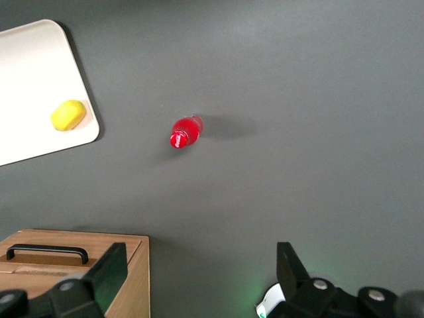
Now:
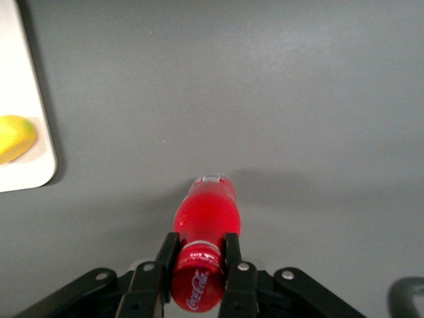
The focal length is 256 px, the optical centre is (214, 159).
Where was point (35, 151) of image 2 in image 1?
[85, 120]
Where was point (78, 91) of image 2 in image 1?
[106, 81]
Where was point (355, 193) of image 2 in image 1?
[287, 126]
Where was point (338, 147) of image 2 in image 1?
[271, 97]
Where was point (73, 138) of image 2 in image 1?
[107, 110]
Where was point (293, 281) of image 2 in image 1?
on the gripper
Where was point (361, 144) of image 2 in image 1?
[286, 93]
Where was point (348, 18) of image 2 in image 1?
[266, 13]
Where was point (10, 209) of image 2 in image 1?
[75, 158]
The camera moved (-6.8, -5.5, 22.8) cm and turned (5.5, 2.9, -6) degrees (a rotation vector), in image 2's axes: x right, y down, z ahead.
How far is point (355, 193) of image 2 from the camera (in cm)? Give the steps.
Same point in image 1: (287, 126)
Lens distortion: small
Without the rotation = (287, 126) rotated by (-5.5, -2.9, 6) degrees = (274, 158)
Shift in x = 274 − 355 = -81 px
Pixels from centre = 274 − 214 = 60 px
Depth = (focal length × move right − pixels from centre × move ahead) / shift = (256 × (-6.8) − 60 × 22.8) / (-81) = (-1740.8 − 1368) / (-81) = -3108.8 / (-81) = 38.4 cm
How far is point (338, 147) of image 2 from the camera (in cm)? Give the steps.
Same point in image 1: (271, 97)
Lens distortion: small
Without the rotation = (271, 97) rotated by (-5.5, -2.9, 6) degrees = (261, 128)
Shift in x = 261 − 338 = -77 px
Pixels from centre = 261 − 214 = 47 px
Depth = (focal length × move right − pixels from centre × move ahead) / shift = (256 × (-6.8) − 47 × 22.8) / (-77) = (-1740.8 − 1071.6) / (-77) = -2812.4 / (-77) = 36.5 cm
